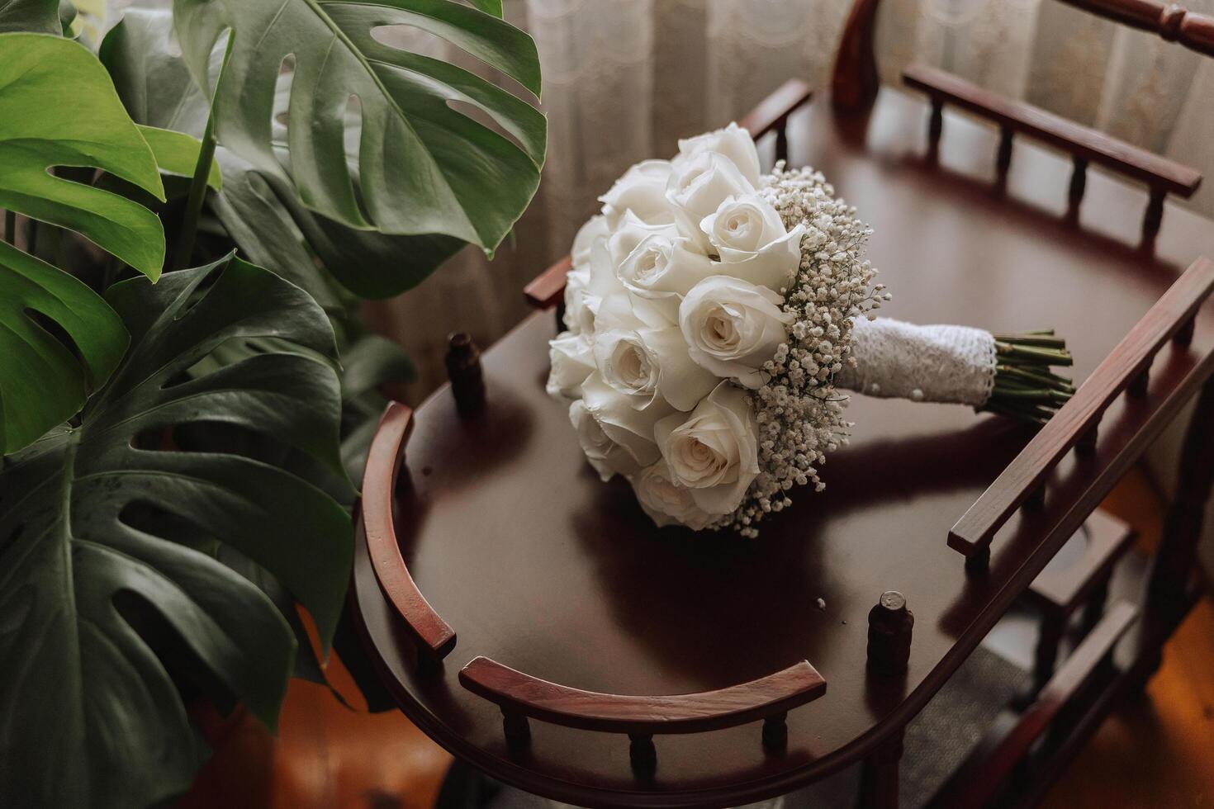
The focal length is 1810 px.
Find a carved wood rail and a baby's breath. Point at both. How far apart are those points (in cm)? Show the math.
Carved wood rail: pixel (641, 708), depth: about 97.2 cm
Baby's breath: pixel (808, 343), depth: about 103.0 cm
Gap across the image: about 21.9 cm
Depth gap = 103.0 - 97.2 = 5.8 cm
Total distance = sqrt(gap across the image^2 + depth gap^2) = sqrt(21.9^2 + 5.8^2) = 22.7 cm
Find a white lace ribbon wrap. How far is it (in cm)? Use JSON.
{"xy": [920, 361], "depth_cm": 111.6}
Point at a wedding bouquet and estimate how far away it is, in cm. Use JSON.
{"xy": [748, 335], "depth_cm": 101.1}
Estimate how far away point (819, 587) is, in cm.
107.3
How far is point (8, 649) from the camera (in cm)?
93.2
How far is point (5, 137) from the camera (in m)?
0.92
